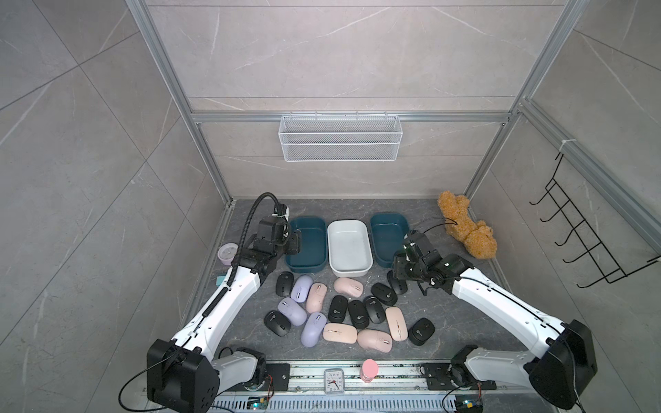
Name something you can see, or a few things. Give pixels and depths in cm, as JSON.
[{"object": "black mouse", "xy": [284, 283], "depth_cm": 92.2}, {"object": "black mouse", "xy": [420, 329], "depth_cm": 81.7}, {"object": "black mouse", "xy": [383, 295], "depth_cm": 89.9}, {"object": "black mouse", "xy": [280, 325], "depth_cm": 82.9}, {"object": "black mouse", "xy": [338, 305], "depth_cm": 87.1}]
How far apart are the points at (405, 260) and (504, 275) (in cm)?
57.8
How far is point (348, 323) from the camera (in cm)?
85.1
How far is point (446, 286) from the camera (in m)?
0.56
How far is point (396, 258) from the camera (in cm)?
75.2
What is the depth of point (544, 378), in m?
0.42
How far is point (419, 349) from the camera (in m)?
0.80
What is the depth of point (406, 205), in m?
1.21
